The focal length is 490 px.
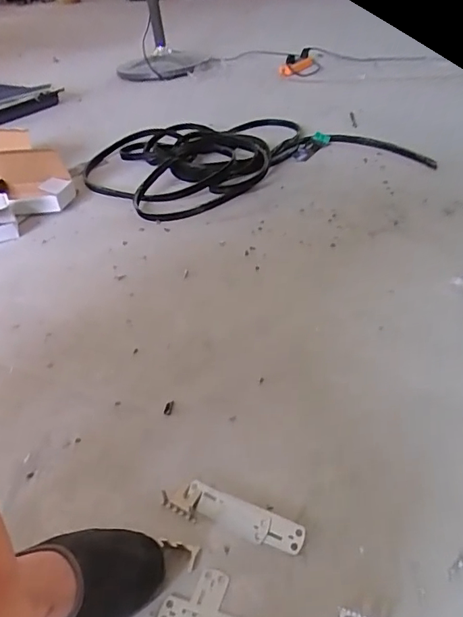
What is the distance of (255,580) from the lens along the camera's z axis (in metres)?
0.44

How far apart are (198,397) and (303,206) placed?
57.7cm

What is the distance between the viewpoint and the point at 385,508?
0.49m

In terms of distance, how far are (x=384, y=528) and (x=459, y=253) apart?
514mm

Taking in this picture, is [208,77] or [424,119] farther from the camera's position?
[208,77]

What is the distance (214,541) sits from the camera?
1.562ft

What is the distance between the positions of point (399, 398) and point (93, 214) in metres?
0.81

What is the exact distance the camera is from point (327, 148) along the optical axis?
127.0cm

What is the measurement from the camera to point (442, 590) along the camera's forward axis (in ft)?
1.39

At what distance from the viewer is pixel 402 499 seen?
1.615 feet

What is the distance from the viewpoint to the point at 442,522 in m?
0.47

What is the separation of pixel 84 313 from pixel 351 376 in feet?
1.40

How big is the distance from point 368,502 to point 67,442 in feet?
1.15

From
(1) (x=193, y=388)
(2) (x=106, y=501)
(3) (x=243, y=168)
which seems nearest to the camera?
(2) (x=106, y=501)

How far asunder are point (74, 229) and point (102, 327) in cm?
39.3

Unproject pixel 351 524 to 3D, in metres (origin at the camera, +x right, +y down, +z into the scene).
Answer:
(0.117, 0.211, 0.475)

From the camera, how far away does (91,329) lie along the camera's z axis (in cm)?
75.1

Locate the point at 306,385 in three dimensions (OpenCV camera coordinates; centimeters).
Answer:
(9.8, 10.1, 63.5)

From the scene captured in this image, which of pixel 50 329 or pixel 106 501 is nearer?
pixel 106 501

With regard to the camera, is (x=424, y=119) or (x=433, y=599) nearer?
(x=433, y=599)

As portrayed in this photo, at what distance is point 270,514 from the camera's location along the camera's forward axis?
48.5 centimetres

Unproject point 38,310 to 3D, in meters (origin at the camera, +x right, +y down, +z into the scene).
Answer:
(-0.322, 0.004, 0.813)

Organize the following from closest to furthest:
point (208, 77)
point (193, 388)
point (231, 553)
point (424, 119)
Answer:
point (231, 553) < point (193, 388) < point (424, 119) < point (208, 77)
